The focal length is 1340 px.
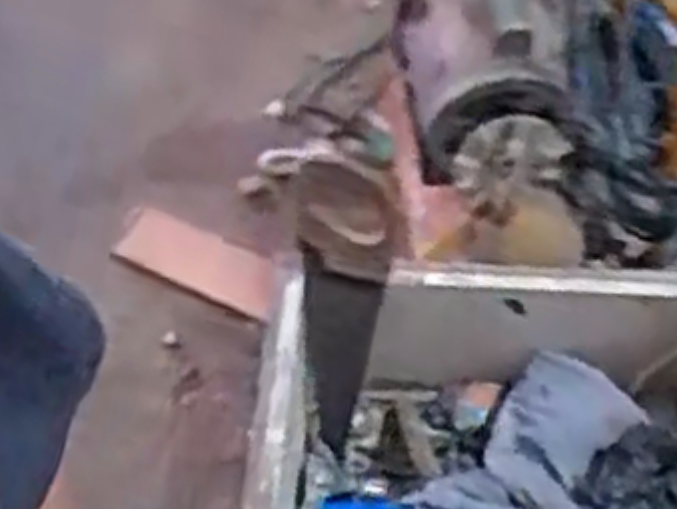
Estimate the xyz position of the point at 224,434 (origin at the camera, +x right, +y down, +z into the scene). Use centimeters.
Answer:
(-14.3, 22.6, 169.3)

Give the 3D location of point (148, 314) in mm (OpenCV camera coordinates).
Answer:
(-249, 79, 1780)

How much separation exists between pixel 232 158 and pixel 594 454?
724 mm

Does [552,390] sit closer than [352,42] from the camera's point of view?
Yes

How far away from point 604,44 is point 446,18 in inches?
13.43

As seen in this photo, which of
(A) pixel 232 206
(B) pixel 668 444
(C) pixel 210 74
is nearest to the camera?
(B) pixel 668 444

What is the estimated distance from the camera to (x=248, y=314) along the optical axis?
1765 millimetres

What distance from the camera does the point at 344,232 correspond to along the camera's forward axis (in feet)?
4.779

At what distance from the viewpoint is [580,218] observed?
1.626 m

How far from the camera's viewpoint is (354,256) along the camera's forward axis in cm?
145.6

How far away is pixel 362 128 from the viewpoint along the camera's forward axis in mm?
1975

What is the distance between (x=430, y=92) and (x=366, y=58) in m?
0.557

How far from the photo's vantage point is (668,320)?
1.511 metres

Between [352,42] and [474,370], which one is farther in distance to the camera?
[352,42]

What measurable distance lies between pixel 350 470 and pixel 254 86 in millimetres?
705

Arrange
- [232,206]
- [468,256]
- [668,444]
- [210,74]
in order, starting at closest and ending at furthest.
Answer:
[668,444]
[468,256]
[232,206]
[210,74]

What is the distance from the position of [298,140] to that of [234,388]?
42.6 centimetres

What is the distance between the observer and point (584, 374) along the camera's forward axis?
5.044ft

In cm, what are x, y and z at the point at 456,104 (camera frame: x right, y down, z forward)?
(12.6, -15.9, 143.4)

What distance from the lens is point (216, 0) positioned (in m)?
2.169

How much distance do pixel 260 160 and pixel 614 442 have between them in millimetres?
708

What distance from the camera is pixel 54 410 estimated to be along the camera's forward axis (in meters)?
0.452

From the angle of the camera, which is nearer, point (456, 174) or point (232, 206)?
point (456, 174)
